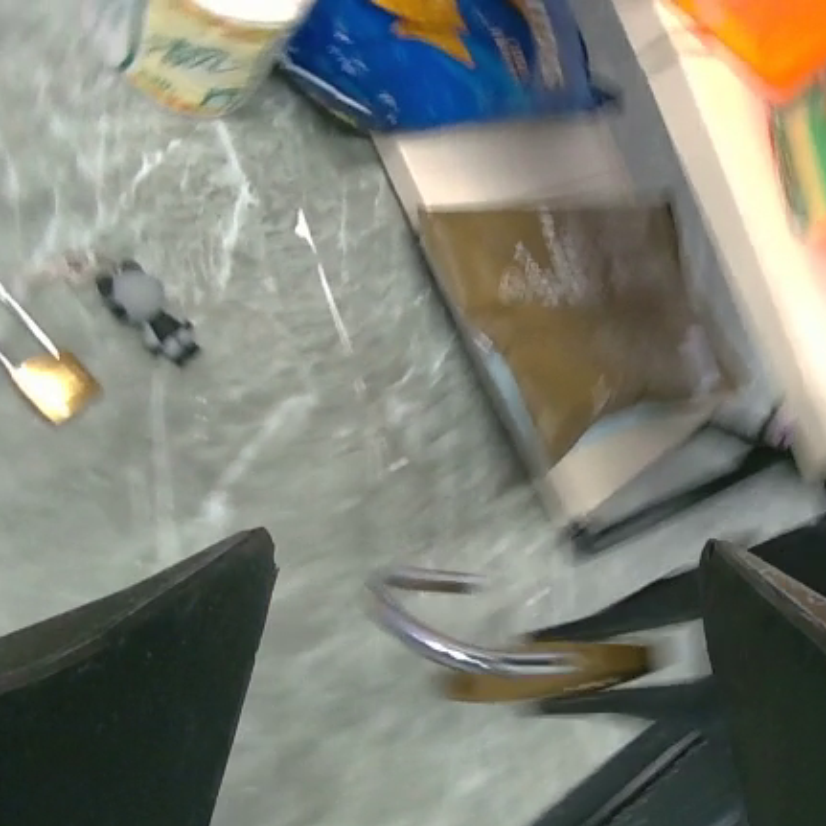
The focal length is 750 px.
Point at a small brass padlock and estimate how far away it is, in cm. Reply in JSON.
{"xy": [54, 382], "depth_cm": 35.9}
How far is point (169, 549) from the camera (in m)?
0.39
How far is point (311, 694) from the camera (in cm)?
42.0
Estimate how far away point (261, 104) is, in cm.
47.6
